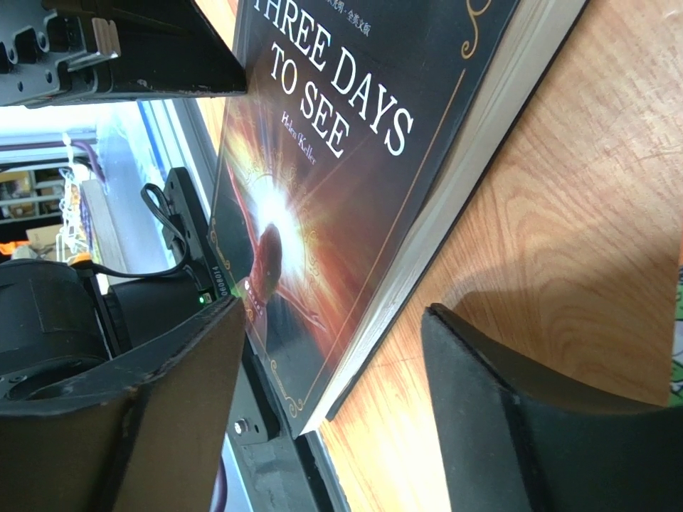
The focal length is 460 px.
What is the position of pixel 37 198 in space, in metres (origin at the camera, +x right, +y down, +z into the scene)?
(-2.727, -0.513, 4.017)

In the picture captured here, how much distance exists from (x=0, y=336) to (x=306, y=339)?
157 millimetres

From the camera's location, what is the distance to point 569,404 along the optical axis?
0.067 m

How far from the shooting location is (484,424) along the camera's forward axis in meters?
0.081

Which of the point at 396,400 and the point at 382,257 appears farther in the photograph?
the point at 396,400

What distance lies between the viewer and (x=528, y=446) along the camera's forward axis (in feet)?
0.206

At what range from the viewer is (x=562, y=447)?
0.054m

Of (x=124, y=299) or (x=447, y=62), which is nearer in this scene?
(x=447, y=62)

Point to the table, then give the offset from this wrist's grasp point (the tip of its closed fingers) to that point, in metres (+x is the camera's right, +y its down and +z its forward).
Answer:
[567,246], offset (0.059, -0.019, -0.036)

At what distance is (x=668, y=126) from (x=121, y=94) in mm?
157

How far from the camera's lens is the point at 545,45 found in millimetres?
106

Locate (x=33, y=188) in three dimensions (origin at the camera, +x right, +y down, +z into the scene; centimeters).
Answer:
(-276.2, -60.2, 401.0)

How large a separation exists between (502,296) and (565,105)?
0.054 m

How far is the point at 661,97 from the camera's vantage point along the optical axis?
9.1cm

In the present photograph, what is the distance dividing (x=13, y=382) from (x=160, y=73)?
0.174m

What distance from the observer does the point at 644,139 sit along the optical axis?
3.72 inches

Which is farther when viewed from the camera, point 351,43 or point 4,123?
point 4,123

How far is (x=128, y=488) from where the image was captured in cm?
6.7
